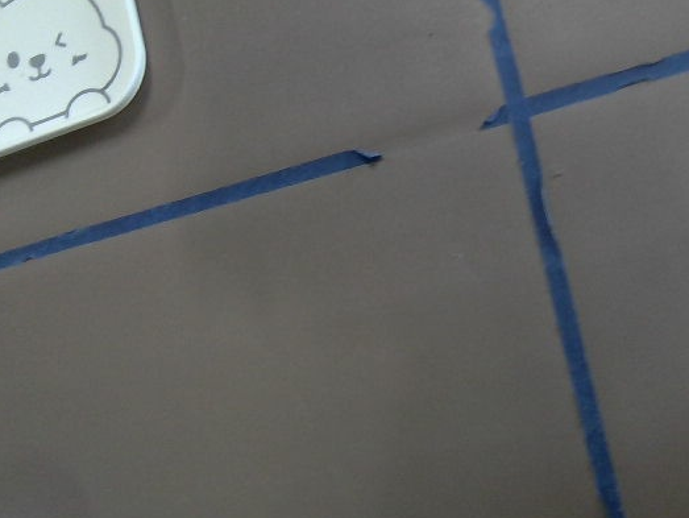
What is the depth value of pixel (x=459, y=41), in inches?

around 12.5 inches

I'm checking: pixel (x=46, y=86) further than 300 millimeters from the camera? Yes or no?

yes

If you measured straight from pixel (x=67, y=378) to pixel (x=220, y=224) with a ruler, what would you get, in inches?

around 5.2 inches

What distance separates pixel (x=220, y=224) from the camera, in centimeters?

around 34.8 centimeters

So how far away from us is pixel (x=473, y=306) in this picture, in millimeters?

around 309 millimeters

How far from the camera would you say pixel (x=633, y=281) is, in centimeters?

around 28.9 centimeters

